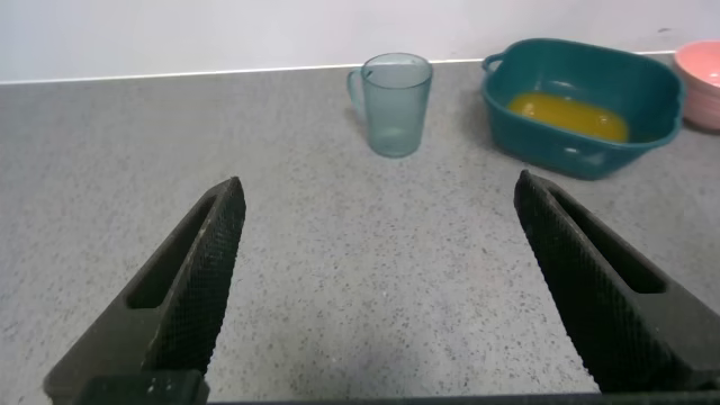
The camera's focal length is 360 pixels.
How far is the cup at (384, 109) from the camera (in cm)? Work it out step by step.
Physical size ≈ 12.5 cm
Edges: (376, 153), (395, 53)
Size in pixels = √((395 - 376)² + (153 - 53)²) = 102 px
Distance from the camera = focal length · physical size / size in pixels = 360 · 12.5 / 102 = 44.1 cm
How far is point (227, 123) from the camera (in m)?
0.559
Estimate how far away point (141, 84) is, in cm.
65.1
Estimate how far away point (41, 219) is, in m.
0.445
